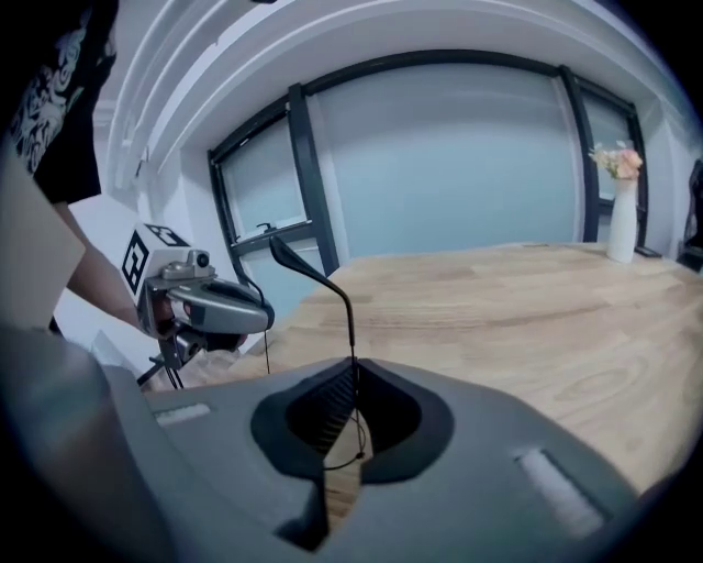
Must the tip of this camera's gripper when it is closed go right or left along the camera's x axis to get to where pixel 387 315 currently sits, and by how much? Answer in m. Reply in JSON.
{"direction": "right", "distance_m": 0.058}

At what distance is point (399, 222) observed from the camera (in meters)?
0.89

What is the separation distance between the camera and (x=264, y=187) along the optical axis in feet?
3.37

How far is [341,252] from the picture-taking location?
1.04 metres

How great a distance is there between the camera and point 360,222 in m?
0.95

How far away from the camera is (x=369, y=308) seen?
283 mm

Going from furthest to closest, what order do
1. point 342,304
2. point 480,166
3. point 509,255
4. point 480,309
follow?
point 480,166
point 509,255
point 342,304
point 480,309

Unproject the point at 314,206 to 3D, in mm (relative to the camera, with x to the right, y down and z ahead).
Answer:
(-224, -396, 875)

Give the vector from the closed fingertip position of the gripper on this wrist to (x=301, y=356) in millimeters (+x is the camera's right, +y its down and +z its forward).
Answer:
(-63, 52, 93)

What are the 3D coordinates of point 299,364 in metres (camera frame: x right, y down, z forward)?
(-0.069, 0.110, 0.188)

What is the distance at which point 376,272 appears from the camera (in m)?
0.45

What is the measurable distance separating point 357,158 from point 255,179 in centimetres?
78.0

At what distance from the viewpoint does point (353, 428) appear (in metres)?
0.12

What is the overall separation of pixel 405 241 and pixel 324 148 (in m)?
0.72

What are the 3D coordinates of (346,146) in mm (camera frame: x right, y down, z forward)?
(-46, -735, 798)

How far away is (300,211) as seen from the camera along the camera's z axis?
1032mm

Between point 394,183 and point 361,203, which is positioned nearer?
point 394,183

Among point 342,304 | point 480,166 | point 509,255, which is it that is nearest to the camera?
point 342,304

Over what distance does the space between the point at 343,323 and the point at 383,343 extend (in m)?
0.08

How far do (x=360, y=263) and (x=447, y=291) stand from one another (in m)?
0.34

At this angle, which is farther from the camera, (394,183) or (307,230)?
(307,230)

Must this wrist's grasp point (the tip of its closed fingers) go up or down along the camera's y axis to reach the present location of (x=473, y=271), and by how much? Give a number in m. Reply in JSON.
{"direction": "up", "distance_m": 0.066}

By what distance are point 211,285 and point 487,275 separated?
472mm

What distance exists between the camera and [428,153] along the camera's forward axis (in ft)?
2.31

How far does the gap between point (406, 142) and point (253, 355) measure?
1054 mm

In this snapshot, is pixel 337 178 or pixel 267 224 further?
pixel 267 224

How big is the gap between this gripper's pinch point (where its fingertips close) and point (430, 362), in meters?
0.10
